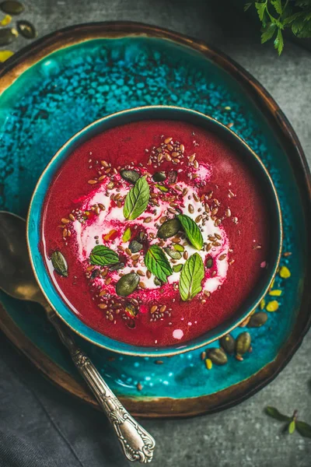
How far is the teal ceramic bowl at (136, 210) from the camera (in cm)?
47.1
